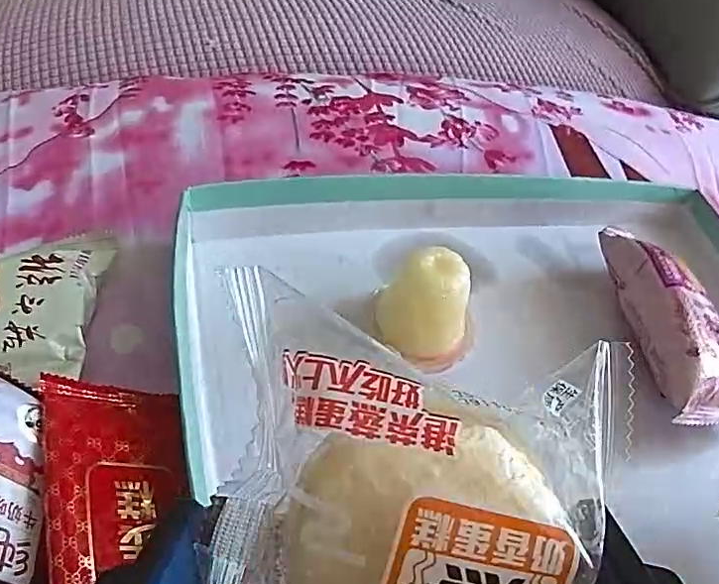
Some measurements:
| distance the surface at (x=490, y=248) to the surface at (x=707, y=483) (inches) | 6 |
| measured distance the surface at (x=101, y=503) to the pale yellow jelly cup at (x=425, y=300) (inches) | 5 |
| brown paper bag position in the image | no brown paper bag visible |
| distance between the purple wrapped roll at (x=678, y=325) and the surface at (x=669, y=536) (inches) | 4 |
